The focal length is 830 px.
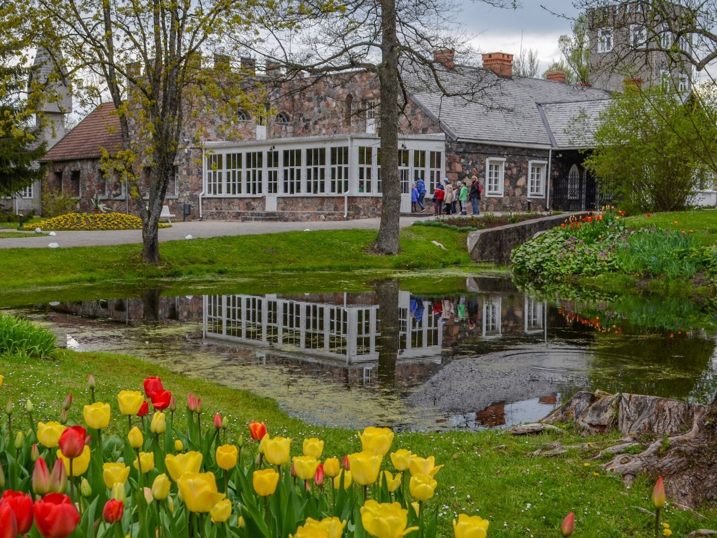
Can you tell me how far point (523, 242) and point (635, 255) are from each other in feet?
20.7

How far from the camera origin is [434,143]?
33809 millimetres

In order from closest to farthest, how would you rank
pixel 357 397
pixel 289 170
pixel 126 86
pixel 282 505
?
pixel 282 505 < pixel 357 397 < pixel 126 86 < pixel 289 170

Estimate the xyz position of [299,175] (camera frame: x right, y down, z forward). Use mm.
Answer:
(-2444, -3863, 34360)

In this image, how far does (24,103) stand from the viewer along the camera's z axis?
2147cm

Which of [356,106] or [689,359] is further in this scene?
[356,106]

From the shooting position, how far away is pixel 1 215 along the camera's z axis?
34.0 meters

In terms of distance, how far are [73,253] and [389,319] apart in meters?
9.59

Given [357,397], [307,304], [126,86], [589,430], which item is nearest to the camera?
[589,430]

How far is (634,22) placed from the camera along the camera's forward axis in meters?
12.0

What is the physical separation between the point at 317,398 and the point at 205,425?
1.95 m

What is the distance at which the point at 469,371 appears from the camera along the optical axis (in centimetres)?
930

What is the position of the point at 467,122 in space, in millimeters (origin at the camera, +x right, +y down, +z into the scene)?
(4605, -6193, 35414)

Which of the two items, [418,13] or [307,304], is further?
[418,13]

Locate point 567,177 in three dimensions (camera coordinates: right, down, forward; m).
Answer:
(9.41, -4.11, 37.96)

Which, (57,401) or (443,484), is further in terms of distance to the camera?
(57,401)

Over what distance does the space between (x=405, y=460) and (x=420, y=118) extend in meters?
32.9

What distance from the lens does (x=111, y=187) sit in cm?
4065

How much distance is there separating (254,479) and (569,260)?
1831cm

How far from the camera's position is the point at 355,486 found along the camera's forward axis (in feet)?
9.09

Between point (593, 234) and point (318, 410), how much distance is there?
14.4 metres

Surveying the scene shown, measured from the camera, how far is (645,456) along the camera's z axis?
5.34 m

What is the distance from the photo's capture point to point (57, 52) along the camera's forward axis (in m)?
18.7
